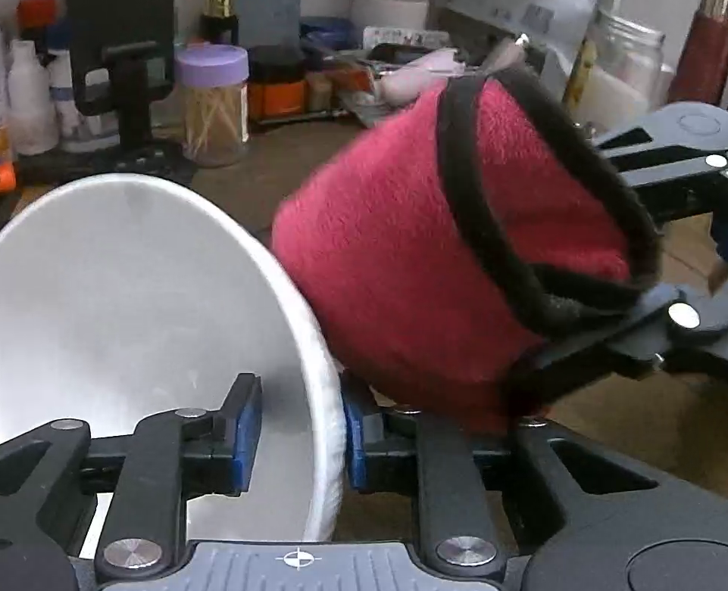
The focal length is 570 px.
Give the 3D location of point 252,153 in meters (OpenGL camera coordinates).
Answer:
(-0.074, 0.095, -0.368)

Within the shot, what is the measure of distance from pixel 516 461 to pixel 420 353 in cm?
4.3

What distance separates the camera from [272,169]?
1.164 feet

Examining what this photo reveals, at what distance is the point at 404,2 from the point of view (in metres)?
0.475

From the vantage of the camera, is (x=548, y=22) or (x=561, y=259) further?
(x=548, y=22)

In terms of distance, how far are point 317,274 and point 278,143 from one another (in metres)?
0.272

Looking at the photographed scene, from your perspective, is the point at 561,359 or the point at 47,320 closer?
the point at 561,359

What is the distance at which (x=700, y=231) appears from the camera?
390mm

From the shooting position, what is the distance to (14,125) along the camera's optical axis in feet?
0.993

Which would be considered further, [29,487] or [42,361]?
[42,361]

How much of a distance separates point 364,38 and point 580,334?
39.4 centimetres

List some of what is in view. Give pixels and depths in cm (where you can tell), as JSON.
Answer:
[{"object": "stand", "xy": [120, 6], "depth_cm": 26.2}, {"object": "red cloth", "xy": [410, 263]}, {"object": "white bowl", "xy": [130, 339], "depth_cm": 16.2}]

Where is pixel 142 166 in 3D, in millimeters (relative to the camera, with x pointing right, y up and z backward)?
(-133, 77, -317)

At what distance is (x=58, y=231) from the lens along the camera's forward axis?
0.148 m

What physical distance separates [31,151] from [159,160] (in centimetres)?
9.3

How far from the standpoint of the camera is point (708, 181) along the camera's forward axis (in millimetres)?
167

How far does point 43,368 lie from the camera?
160 mm

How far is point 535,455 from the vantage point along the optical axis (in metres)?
0.086
